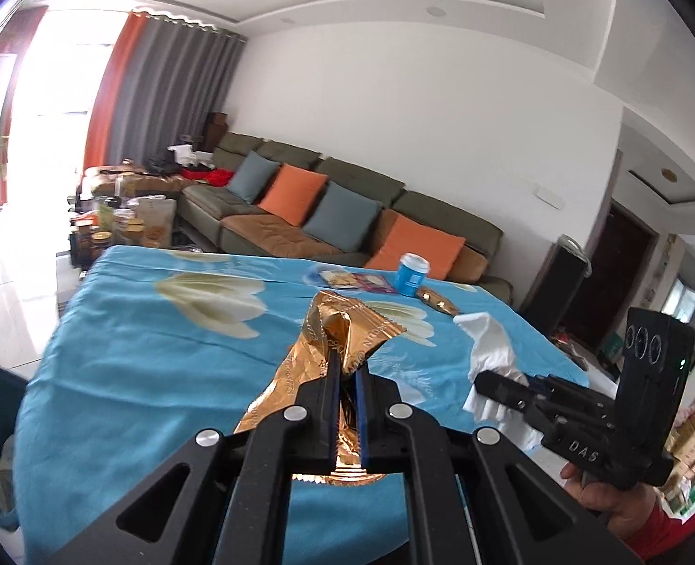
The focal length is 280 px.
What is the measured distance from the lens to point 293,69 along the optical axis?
97.10 inches

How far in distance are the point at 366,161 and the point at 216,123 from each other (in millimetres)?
2335

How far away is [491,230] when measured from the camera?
1.59 metres

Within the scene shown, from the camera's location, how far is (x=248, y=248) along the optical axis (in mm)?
1564

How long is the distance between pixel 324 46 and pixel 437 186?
201.9 cm

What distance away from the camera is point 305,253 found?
1.53 m

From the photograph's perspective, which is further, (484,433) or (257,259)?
(257,259)

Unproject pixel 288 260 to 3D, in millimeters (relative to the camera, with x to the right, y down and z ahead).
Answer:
(-110, -40, 515)

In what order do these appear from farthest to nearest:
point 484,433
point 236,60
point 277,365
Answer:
point 236,60, point 277,365, point 484,433

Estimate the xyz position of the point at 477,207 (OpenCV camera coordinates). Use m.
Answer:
(0.891, -0.517, 1.759)

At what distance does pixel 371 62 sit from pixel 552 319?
2506 mm

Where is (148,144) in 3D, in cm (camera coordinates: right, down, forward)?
(-256.2, -179.3, 267.3)

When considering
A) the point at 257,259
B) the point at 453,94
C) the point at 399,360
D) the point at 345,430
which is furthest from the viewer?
the point at 453,94

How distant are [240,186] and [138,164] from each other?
5.270 ft

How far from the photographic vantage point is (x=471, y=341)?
0.48 m

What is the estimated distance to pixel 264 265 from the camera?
471 mm

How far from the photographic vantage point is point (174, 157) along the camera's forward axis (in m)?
2.37

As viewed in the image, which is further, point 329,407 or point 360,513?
point 360,513

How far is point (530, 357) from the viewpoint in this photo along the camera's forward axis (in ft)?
1.64

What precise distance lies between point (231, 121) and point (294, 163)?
6.060 feet

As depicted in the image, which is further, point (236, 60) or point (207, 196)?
point (236, 60)

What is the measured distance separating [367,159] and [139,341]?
224.1 cm

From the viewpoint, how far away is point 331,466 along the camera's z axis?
5.9cm
